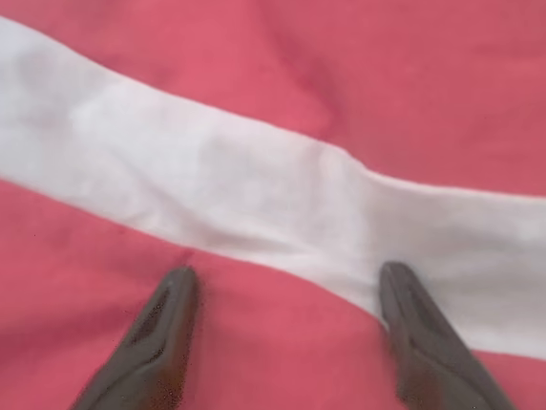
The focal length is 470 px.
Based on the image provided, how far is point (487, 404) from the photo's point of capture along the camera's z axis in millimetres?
67

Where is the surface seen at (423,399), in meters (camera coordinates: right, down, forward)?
(0.026, 0.033, 0.077)

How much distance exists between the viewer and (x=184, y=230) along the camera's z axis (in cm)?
10.3

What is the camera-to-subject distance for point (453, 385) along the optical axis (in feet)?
0.230

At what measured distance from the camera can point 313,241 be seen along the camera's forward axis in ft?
0.329

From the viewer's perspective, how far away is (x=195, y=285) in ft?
0.320

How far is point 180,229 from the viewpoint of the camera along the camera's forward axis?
0.103 meters

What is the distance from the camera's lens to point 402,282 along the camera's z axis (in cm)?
9.2

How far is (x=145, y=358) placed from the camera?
0.077 metres

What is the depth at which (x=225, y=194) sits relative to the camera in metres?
0.103

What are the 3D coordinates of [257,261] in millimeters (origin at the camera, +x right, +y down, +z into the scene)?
(-3, 12, 100)
